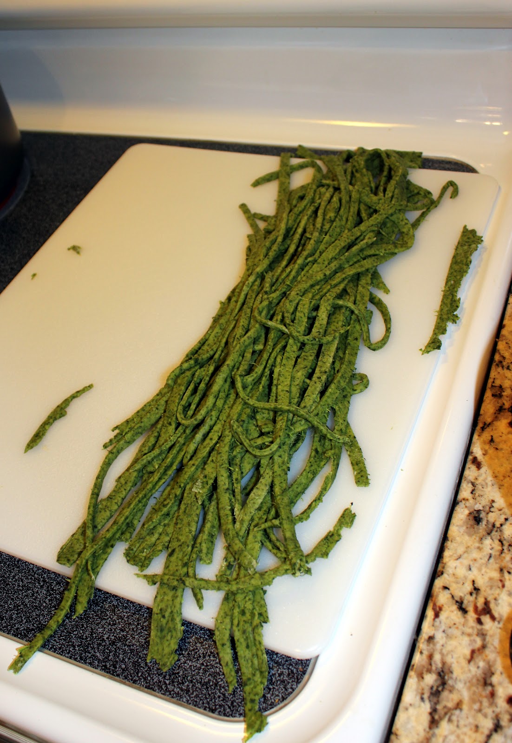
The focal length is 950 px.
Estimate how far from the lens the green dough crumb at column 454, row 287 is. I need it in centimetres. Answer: 68.9
